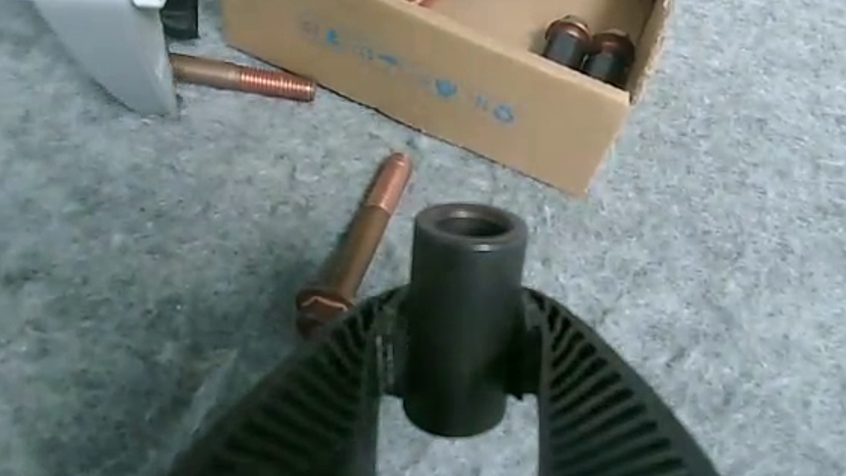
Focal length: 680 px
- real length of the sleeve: 4.2 centimeters
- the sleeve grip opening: 2.0 centimeters
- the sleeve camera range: 11.3 centimeters
